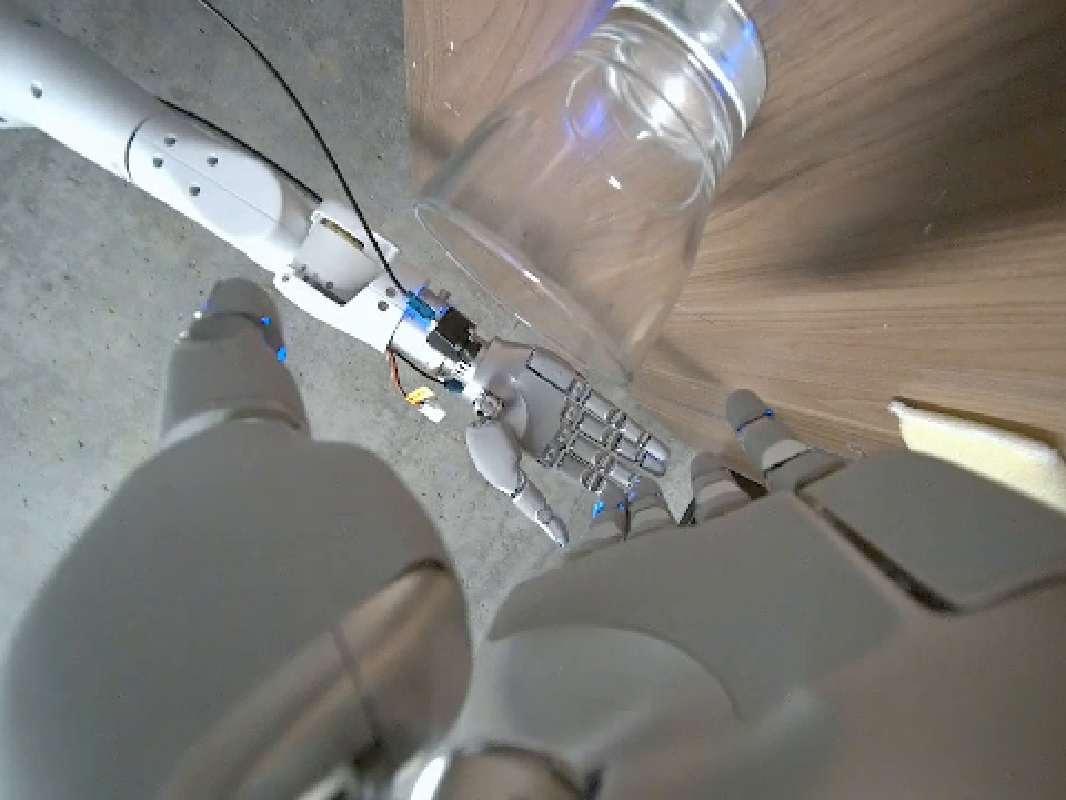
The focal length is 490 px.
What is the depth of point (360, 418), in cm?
88.1
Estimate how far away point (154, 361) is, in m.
0.779
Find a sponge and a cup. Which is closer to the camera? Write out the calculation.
Sponge: pixel (991, 454), depth ≈ 25.5 cm
Cup: pixel (591, 165), depth ≈ 14.5 cm
Depths: 14.5 < 25.5
Closer to the camera: cup
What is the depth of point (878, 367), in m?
0.284
